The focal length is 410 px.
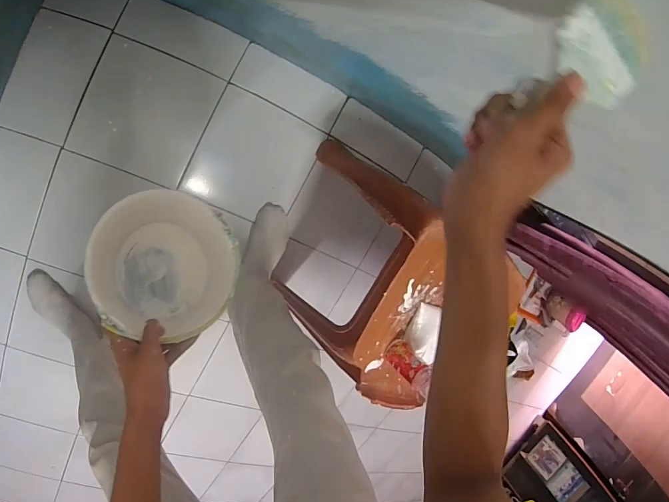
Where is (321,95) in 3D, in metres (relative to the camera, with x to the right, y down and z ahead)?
(-0.015, -0.385, 0.973)

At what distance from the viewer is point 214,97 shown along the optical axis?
0.86 metres

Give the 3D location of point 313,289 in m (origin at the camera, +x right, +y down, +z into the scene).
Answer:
(-0.060, 0.107, 1.164)

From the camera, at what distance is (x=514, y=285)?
3.008 ft

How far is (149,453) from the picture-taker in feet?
1.16

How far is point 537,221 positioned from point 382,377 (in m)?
0.62

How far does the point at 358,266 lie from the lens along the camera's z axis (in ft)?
4.01

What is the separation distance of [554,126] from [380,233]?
0.99 metres

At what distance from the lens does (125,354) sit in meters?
0.39

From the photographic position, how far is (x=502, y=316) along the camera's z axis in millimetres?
295

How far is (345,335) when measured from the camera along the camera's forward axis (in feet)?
2.68

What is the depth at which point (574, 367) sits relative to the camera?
7.425 feet

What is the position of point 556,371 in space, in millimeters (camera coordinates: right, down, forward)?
(1470, 696, 2275)

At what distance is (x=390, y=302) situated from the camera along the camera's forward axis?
0.79m
